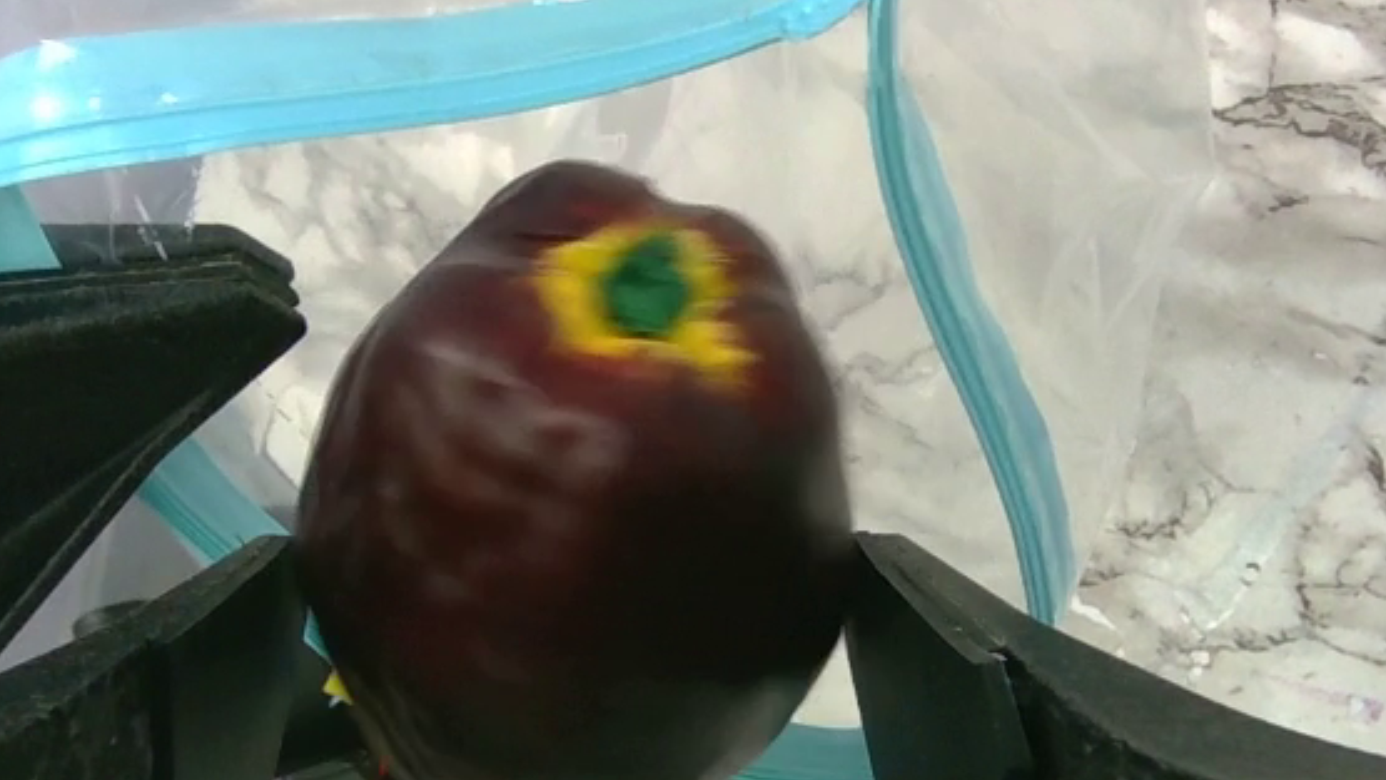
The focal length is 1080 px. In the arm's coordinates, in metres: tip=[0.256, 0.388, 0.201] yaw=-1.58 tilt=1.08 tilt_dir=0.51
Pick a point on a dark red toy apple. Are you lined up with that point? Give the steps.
Dark red toy apple: at (577, 529)
Where the gripper would land, going straight down: (577, 556)
Offset right in the image ≈ 0.026 m
Offset up in the image ≈ 0.007 m
Image right, in the arm's axes = (cos(yaw), sin(yaw)) = (cos(-1.58), sin(-1.58)) = (-0.009, -1.000)
Image up, in the arm's axes = (-sin(yaw), cos(yaw)) = (1.000, -0.009)
Move = offset right × image right + offset up × image up = 0.026 × (-0.009, -1.000) + 0.007 × (1.000, -0.009) = (0.007, -0.026) m
New position = tip + move = (0.256, 0.388) + (0.007, -0.026) = (0.263, 0.362) m
Distance to move = √(0.007² + (-0.026)²) = 0.027 m
Lined up (within 0.02 m)? 0.027 ≥ 0.02, so no
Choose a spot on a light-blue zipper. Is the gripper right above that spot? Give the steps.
Light-blue zipper: at (108, 103)
Where the gripper would land, going straight down: (577, 556)
Offset right in the image ≈ -0.002 m
Offset up in the image ≈ 0.050 m
Image right, in the arm's axes = (cos(yaw), sin(yaw)) = (cos(-1.58), sin(-1.58)) = (-0.009, -1.000)
Image up, in the arm's axes = (-sin(yaw), cos(yaw)) = (1.000, -0.009)
Move = offset right × image right + offset up × image up = -0.002 × (-0.009, -1.000) + 0.050 × (1.000, -0.009) = (0.050, 0.002) m
New position = tip + move = (0.256, 0.388) + (0.050, 0.002) = (0.306, 0.390) m
Distance to move = √(0.050² + 0.002²) = 0.050 m
Lined up (within 0.02 m)? 0.050 ≥ 0.02, so no
